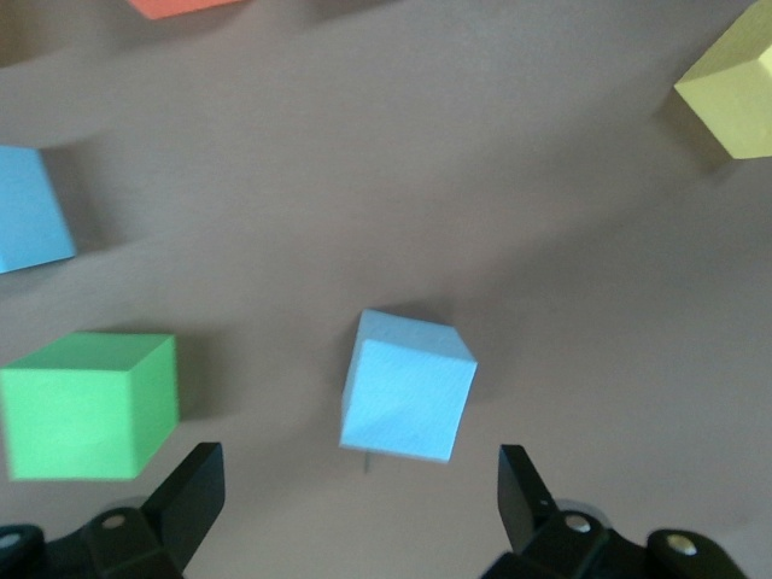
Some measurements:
**In the camera's view, should the gripper head left or right to get from the green block located at column 89, row 403 to the blue block located at column 411, row 373?**
right

**If the hand sits mid-frame, which side of it, left or right, has less room to spare because of the green block located at column 89, row 403?**
left

